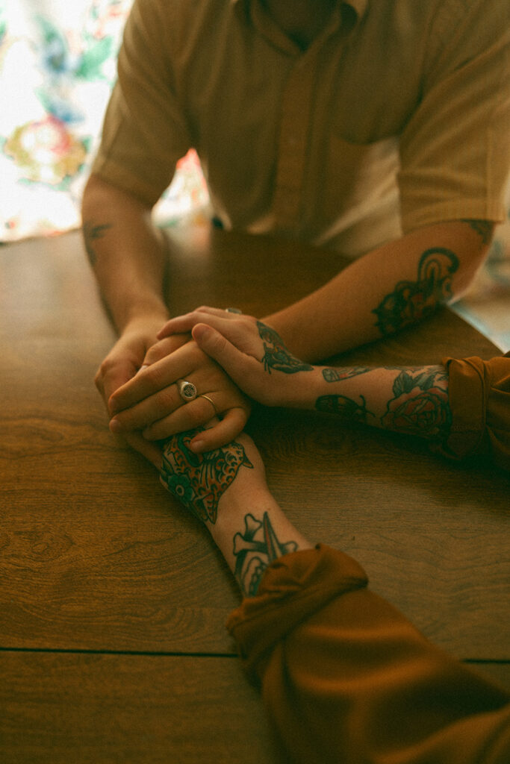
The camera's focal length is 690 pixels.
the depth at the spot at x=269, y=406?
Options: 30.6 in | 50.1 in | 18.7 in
30.6 in
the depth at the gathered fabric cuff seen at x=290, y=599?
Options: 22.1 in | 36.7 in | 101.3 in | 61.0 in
22.1 in
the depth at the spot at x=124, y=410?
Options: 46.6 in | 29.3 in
29.3 in
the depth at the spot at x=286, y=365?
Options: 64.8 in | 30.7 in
30.7 in
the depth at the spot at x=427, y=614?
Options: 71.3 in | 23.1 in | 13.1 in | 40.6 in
23.1 in
